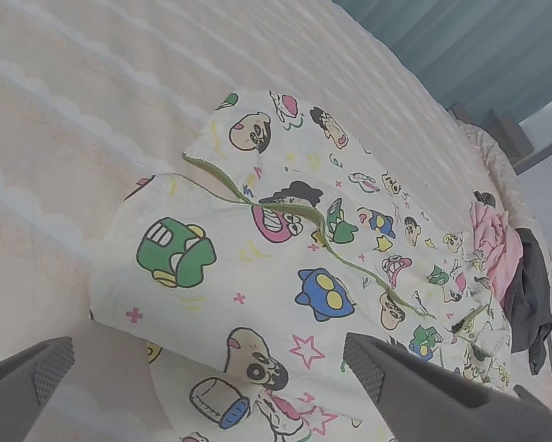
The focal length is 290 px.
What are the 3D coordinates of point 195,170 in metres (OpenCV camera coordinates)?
(-0.061, -0.038, 0.211)

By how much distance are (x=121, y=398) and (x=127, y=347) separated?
2.8 cm

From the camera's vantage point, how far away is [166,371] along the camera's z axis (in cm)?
14.2

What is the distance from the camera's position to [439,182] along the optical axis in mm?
592

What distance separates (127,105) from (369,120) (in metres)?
0.409

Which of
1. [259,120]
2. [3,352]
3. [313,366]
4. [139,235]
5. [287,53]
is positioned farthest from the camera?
[287,53]

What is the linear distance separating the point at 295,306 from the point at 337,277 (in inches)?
1.97

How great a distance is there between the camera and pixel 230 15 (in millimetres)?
366

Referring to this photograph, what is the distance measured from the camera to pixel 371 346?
0.090 m

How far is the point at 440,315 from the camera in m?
0.353

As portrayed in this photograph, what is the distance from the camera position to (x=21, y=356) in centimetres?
5.8

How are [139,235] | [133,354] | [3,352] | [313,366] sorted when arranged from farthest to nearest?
1. [313,366]
2. [139,235]
3. [133,354]
4. [3,352]

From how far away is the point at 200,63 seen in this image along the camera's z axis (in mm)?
271

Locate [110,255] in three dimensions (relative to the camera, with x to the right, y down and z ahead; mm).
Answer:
(-93, 21, 147)

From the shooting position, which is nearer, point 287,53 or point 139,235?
point 139,235

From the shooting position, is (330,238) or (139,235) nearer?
(139,235)

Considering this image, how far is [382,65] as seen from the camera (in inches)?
30.86

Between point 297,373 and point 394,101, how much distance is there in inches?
26.24

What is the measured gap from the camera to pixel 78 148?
15.7 centimetres

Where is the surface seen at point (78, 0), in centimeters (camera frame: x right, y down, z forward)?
(-19.3, -23.2, 20.3)

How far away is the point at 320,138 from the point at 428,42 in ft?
4.466

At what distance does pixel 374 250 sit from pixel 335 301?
0.097 meters
